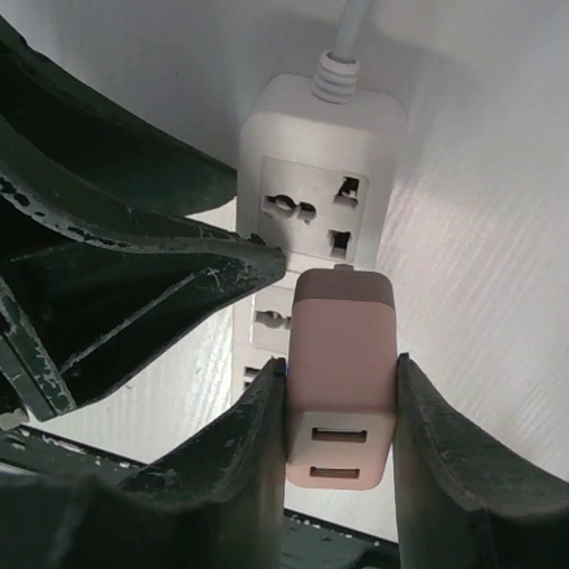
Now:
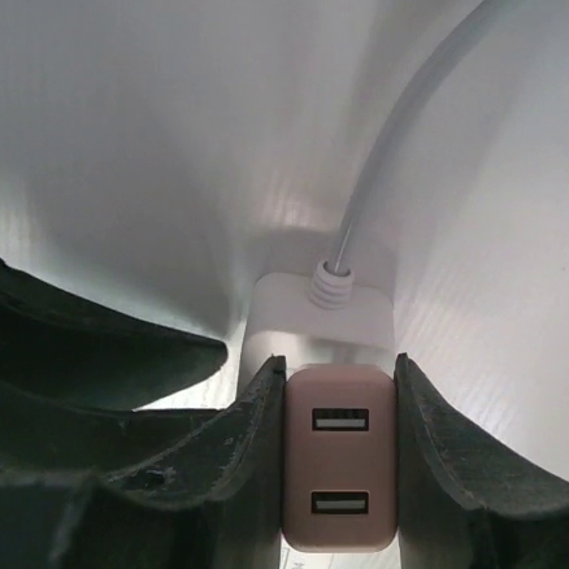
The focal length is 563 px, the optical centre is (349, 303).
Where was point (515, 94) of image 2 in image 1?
out of view
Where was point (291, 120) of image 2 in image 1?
out of view
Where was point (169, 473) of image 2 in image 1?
on the gripper
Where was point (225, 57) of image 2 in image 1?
out of view
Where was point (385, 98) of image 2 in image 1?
out of view
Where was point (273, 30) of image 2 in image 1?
out of view
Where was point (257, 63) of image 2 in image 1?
out of view
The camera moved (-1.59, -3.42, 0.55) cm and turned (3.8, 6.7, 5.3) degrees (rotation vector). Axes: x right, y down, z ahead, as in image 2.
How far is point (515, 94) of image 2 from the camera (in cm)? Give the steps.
Same point in image 1: out of view, so can't triangulate
Depth by eye ≈ 15.7 cm
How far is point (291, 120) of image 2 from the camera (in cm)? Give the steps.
Same point in image 1: out of view, so can't triangulate
Depth by eye ≈ 16.1 cm
